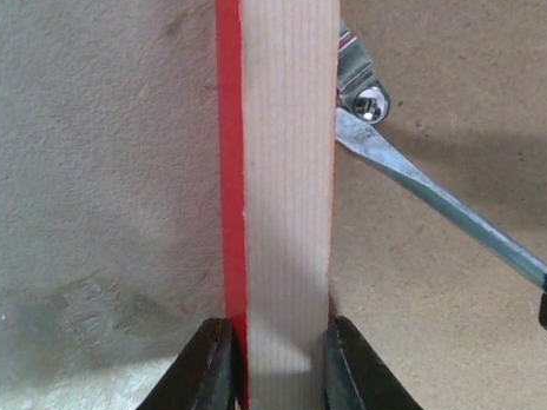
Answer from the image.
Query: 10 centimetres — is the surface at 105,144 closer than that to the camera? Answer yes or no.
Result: yes
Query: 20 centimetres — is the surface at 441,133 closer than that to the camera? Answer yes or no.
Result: yes
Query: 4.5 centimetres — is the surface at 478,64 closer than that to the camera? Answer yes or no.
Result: no
